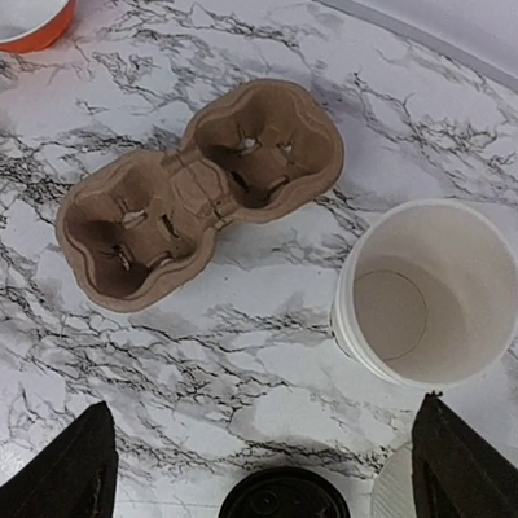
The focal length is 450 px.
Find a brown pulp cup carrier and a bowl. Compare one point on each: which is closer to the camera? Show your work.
Brown pulp cup carrier: at (258, 154), depth: about 36.4 cm
Bowl: at (25, 9), depth: about 40.8 cm
Compare the depths: 36.4 < 40.8
Answer: brown pulp cup carrier
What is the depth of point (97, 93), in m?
0.392
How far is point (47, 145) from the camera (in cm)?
37.3
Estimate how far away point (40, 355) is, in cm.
31.0
